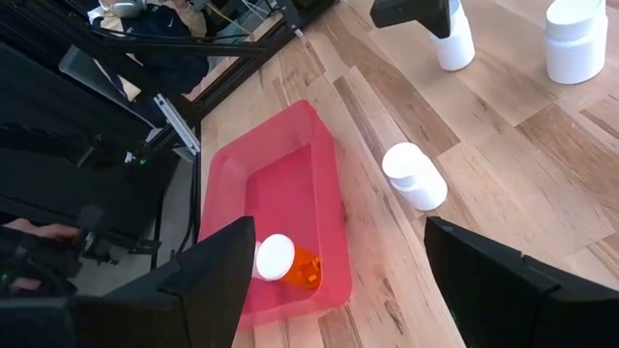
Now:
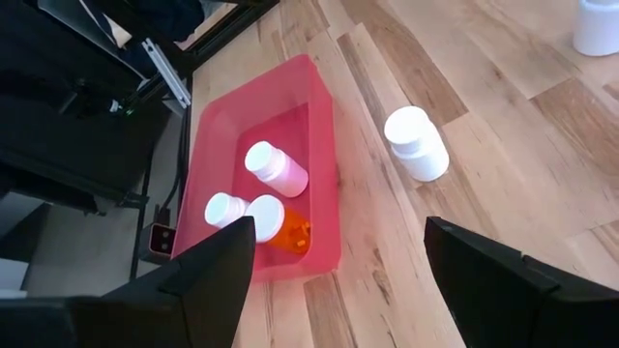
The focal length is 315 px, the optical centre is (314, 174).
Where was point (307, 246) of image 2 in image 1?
[318, 280]
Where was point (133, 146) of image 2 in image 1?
[145, 192]
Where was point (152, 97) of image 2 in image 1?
[163, 146]
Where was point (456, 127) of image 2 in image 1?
[450, 156]
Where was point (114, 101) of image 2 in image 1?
[128, 153]
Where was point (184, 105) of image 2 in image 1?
[194, 152]
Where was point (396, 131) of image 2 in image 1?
[392, 166]
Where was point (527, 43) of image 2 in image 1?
[507, 75]
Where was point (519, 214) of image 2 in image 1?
[518, 235]
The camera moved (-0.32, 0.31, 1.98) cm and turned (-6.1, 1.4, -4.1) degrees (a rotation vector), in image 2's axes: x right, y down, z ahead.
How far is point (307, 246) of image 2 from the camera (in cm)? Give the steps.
Same point in image 1: (318, 280)
Lens distortion: small
With the camera's turn undone = (318, 280) rotated by (6.1, -1.4, 4.1) degrees = (304, 244)
Shift in x = 304 - 307 = -3 px, too small to triangulate
Depth by eye ≈ 33.5 cm
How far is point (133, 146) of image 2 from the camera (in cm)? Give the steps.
Same point in image 1: (145, 192)
Lens distortion: small
With the camera's turn undone = (145, 192) rotated by (6.1, -1.4, 4.1) degrees = (135, 146)
Shift in x = 135 - 133 = 2 px, too small to triangulate
Depth by eye ≈ 249.5 cm
